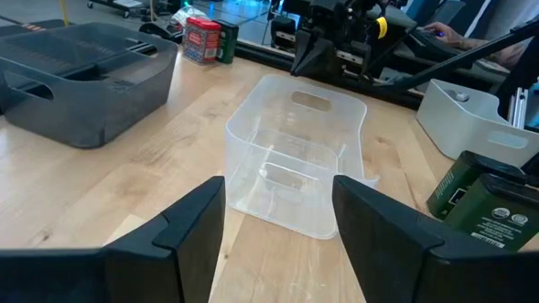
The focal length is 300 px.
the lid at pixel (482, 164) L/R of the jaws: right
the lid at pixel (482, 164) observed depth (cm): 29.6
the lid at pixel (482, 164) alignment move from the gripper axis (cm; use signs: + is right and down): (22.6, 6.8)
